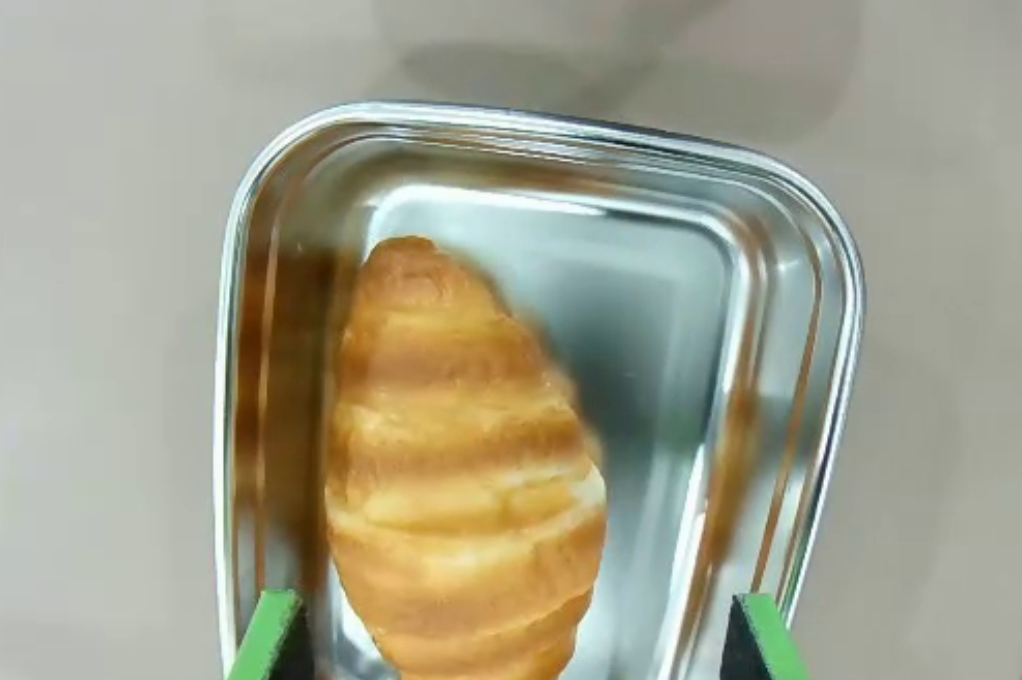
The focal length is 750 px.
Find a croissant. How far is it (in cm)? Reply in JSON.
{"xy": [462, 513], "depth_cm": 16.2}
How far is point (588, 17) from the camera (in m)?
0.176
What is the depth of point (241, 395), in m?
0.151
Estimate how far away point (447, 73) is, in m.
0.181
